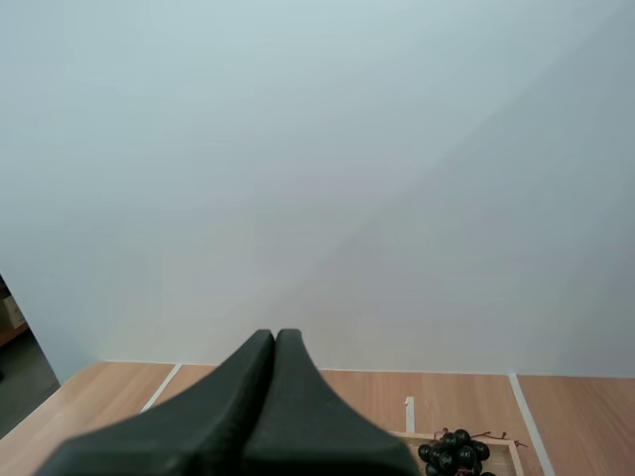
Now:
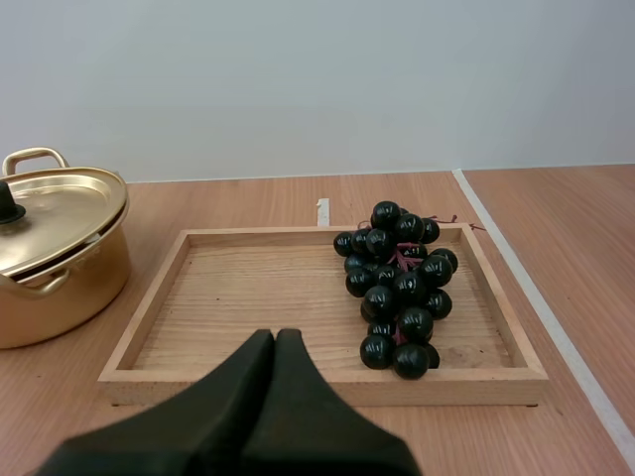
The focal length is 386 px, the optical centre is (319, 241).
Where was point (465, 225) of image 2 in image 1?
[511, 443]
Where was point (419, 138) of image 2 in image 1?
[480, 352]
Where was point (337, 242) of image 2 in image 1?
[420, 451]
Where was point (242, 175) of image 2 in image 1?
[350, 368]
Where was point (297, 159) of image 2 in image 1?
[390, 360]
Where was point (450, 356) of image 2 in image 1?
out of view
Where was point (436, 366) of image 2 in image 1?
out of view
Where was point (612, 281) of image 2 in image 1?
out of view
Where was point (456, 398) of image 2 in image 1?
out of view
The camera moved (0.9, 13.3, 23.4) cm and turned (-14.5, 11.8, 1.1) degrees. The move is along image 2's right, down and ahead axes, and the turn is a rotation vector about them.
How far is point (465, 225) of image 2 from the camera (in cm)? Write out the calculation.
Same point in image 1: (511, 443)
Lens distortion: small
Corrected for the turn = (511, 443) rotated by (14.5, -11.8, -1.1) degrees = (410, 319)
Disparity in y = 319 - 225 = 94 px
Pixels from centre = 319 - 241 = 78 px
Depth = (focal length · move down - pixels from centre · move ahead) / disparity = (386 · 13.3 - 78 · 23.4) / 94 = (5133.8 - 1825.2) / 94 = 3308.6 / 94 = 35.2 cm
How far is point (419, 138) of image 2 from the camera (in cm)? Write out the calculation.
Same point in image 1: (480, 352)
Lens distortion: small
Corrected for the turn = (480, 352) rotated by (14.5, -11.8, -1.1) degrees = (390, 246)
Disparity in y = 246 - 138 = 108 px
Pixels from centre = 246 - 241 = 5 px
Depth = (focal length · move down - pixels from centre · move ahead) / disparity = (386 · 13.3 - 5 · 23.4) / 108 = (5133.8 - 117) / 108 = 5016.8 / 108 = 46.5 cm
